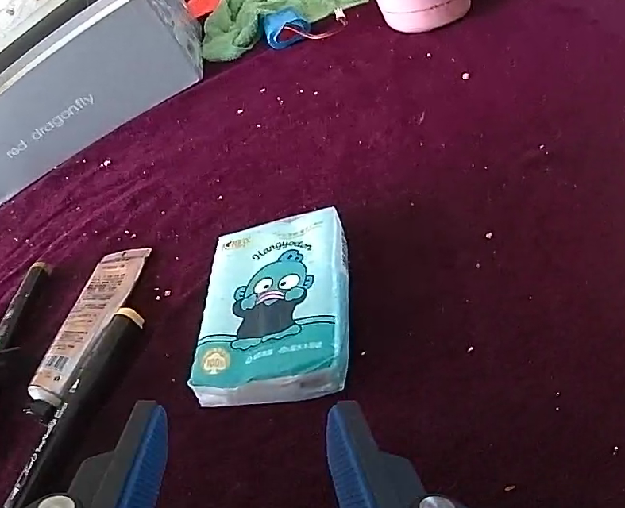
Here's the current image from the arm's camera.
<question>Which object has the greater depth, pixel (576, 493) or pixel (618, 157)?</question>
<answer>Pixel (618, 157) is the more distant one.</answer>
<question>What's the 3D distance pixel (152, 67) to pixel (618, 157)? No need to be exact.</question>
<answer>About 354 millimeters.</answer>
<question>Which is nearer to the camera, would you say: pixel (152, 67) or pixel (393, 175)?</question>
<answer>Closer: pixel (393, 175)</answer>
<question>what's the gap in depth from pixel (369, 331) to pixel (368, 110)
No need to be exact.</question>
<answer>My estimate is 96 millimeters.</answer>
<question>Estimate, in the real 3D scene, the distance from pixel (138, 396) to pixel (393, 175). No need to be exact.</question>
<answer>Roughly 151 millimeters.</answer>
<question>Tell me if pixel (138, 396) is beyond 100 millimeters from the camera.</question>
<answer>yes</answer>
